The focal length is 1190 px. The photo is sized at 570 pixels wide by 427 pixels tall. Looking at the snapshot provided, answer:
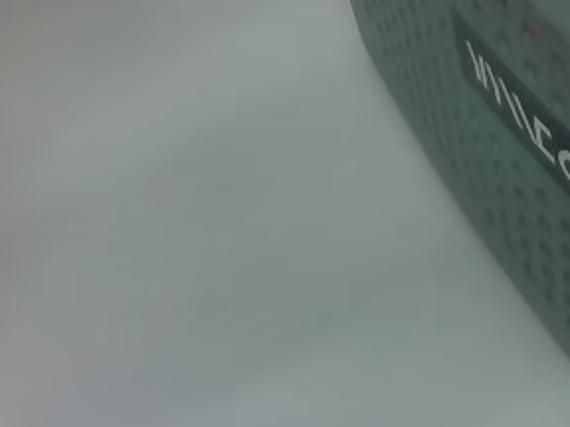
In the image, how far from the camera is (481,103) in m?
0.269

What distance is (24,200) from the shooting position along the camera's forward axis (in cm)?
40.3

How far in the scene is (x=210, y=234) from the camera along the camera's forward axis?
0.377m

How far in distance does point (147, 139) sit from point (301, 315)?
9.4cm

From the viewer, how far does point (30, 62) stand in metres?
0.442

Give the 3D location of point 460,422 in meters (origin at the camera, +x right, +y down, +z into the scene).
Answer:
(0.047, 0.056, 0.317)

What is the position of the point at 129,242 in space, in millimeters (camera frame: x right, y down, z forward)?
(-49, 9, 382)

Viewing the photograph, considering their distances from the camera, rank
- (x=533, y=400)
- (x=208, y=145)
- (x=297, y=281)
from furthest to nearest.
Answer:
(x=208, y=145), (x=297, y=281), (x=533, y=400)

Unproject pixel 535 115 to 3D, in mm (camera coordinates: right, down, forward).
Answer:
(50, -20, 237)

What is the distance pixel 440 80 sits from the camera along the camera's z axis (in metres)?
0.296

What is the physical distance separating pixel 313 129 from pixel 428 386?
104mm

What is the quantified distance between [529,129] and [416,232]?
114 mm

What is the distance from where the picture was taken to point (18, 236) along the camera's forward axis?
39.5 centimetres

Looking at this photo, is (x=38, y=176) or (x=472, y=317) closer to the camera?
(x=472, y=317)

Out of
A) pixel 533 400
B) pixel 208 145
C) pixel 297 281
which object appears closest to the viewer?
pixel 533 400

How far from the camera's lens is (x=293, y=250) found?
0.365m

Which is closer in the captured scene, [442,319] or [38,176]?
[442,319]

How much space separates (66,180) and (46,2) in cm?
8.9

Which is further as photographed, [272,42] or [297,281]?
[272,42]

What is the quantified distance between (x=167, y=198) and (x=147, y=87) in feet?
0.168

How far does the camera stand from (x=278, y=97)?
40.4 cm

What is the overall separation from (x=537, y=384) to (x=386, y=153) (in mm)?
96

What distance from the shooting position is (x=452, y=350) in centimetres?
33.1
